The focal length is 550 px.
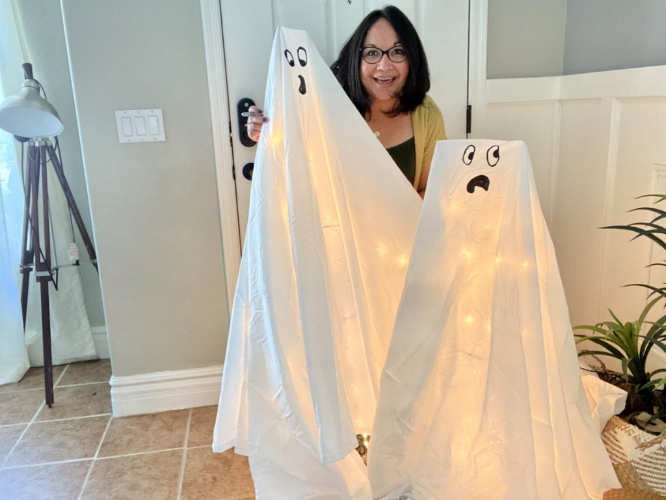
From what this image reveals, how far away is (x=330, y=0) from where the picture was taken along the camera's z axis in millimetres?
1900

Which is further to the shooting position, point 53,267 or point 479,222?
point 53,267

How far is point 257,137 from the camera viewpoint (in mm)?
1558

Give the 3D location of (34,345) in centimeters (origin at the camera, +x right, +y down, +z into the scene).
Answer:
(-139, 45, 257)

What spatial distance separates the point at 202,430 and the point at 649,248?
1624 mm

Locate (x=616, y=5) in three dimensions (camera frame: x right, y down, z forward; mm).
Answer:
(913, -785, 1770)

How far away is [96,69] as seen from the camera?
186 centimetres

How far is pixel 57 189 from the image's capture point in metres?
2.42

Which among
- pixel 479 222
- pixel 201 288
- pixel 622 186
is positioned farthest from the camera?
pixel 201 288

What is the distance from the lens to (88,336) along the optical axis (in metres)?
2.60

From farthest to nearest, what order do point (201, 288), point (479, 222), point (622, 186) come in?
point (201, 288), point (622, 186), point (479, 222)

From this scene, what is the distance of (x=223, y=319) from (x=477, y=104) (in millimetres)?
1254

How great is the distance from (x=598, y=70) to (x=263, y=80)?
1.14 m

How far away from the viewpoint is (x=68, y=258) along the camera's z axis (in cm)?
249

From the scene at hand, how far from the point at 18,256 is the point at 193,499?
146 cm

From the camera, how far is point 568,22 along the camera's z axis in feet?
6.61

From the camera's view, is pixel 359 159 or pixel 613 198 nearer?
pixel 359 159

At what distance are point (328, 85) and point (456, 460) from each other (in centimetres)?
101

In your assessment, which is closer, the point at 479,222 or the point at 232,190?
the point at 479,222

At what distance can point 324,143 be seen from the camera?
1.45 meters

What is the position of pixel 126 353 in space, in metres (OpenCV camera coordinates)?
(-0.79, 0.39, 2.09)

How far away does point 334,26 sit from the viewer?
1.92 m

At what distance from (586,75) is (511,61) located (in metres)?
0.29
